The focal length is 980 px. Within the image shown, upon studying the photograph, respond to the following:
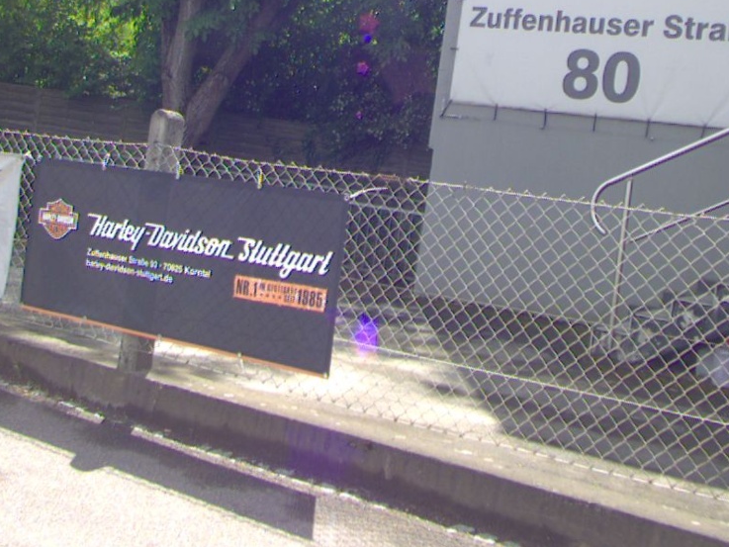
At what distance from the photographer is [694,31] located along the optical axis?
338 inches

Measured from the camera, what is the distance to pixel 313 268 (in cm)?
442

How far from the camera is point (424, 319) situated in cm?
857

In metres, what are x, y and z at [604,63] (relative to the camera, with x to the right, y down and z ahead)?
(2.24, -1.88, 9.00)

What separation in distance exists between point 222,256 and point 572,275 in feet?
17.3

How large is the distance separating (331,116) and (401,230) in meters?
2.37

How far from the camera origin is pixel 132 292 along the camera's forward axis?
495cm

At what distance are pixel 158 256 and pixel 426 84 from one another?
13.6 meters

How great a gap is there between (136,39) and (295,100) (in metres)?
3.44

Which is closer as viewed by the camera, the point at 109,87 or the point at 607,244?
the point at 607,244

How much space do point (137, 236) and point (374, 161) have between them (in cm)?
1206

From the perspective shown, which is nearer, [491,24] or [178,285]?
[178,285]

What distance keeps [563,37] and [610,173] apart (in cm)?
134

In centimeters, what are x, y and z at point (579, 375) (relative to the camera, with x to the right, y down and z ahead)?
(150, 68, 696)

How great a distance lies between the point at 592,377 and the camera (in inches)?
272

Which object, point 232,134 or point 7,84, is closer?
point 232,134

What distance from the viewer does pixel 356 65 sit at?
56.7 feet

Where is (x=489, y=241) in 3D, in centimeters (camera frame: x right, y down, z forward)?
(121, -31, 958)

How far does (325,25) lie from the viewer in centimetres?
1809

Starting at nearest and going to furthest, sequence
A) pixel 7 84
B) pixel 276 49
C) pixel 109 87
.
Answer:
pixel 109 87, pixel 276 49, pixel 7 84

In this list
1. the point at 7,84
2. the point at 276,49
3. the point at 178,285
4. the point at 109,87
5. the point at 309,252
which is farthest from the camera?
the point at 7,84

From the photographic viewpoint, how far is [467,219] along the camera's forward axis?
31.9ft

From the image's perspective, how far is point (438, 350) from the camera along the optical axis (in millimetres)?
7293
